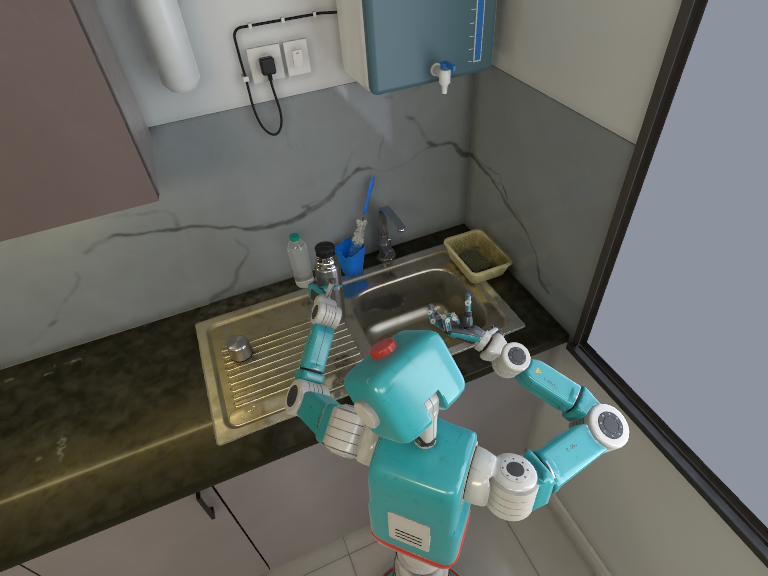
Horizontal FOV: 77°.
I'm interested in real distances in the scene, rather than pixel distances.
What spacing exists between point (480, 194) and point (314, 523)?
1242 millimetres

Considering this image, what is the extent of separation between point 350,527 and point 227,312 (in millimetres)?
894

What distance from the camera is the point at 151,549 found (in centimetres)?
131.3

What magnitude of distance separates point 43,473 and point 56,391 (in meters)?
0.26

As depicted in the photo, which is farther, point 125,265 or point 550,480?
point 125,265

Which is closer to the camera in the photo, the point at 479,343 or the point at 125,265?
the point at 479,343

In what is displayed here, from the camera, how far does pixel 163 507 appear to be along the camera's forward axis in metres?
1.21

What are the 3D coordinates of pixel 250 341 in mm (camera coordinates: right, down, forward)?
(-410, 164, 1480)

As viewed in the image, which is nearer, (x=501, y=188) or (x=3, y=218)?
(x=3, y=218)

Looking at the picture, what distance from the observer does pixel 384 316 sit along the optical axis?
1.72m

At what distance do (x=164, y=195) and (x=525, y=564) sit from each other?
1.74 meters

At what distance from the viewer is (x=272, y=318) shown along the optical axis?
60.96 inches

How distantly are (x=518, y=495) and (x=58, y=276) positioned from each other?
1315 mm

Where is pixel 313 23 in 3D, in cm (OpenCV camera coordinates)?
(-17.6, -65.9, 120.1)

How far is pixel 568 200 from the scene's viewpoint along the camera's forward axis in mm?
1236

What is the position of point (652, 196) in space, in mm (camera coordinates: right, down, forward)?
(555, -189, 996)

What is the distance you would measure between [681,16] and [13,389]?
1.84 m

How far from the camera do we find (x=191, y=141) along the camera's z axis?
125.9cm

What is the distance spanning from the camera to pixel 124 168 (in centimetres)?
92.1

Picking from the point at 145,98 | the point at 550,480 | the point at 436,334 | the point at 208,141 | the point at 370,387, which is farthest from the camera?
the point at 208,141

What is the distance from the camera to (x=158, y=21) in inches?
38.84

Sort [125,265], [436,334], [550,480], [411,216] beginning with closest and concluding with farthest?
[436,334], [550,480], [125,265], [411,216]

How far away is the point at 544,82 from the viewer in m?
1.19
